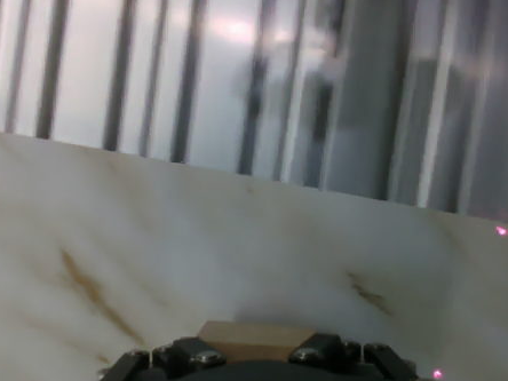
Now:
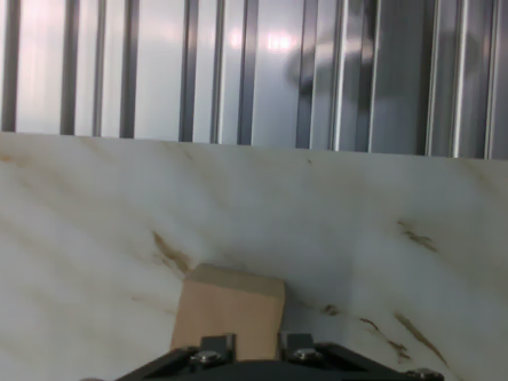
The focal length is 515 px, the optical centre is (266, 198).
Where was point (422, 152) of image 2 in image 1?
[384, 197]
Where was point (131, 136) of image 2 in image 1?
[48, 137]
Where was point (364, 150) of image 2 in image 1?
[315, 185]
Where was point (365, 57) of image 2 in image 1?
[327, 79]
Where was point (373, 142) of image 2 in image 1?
[328, 177]
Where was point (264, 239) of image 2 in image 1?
[188, 274]
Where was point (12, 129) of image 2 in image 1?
out of view
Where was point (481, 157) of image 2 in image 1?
[452, 210]
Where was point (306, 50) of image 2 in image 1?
[260, 60]
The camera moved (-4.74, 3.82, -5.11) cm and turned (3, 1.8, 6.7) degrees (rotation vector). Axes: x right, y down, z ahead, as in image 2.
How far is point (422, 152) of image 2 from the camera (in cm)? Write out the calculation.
Match in image 1: (384, 197)
Lens distortion: small
With the camera's turn undone = (384, 197) rotated by (-3, -1.8, -6.7) degrees = (368, 211)
Parallax in y = 211 - 152 = 59 px
Pixels from centre = 211 - 198 = 13 px
Depth = (focal length · move down - pixels from centre · move ahead) / parallax = (515 · 3.82 - 13 · (-5.11)) / 59 = (1967.3 - (-66.43)) / 59 = 2033.73 / 59 = 34.5 cm
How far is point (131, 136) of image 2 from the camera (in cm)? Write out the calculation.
Match in image 1: (48, 137)
Lens distortion: small
With the camera's turn undone = (48, 137) rotated by (-3, -1.8, -6.7) degrees = (25, 190)
Parallax in x = 25 - 131 = -106 px
Pixels from centre = 25 - 266 = -241 px
Depth = (focal length · move right - pixels from centre · move ahead) / parallax = (515 · (-4.74) - (-241) · (-5.11)) / (-106) = (-2441.1 - 1231.51) / (-106) = -3672.61 / (-106) = 34.6 cm
